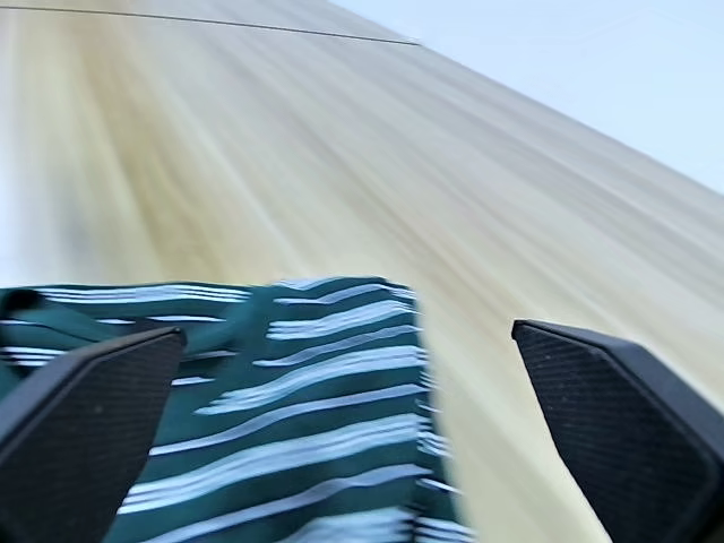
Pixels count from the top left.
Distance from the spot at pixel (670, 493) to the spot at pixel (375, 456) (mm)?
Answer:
112
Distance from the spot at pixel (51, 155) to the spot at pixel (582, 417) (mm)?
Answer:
376
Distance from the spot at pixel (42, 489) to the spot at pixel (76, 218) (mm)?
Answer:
243
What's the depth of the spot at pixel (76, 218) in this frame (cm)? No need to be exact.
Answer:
23
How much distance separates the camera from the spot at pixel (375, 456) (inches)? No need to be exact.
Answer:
6
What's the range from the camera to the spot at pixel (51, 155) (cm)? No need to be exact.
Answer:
27
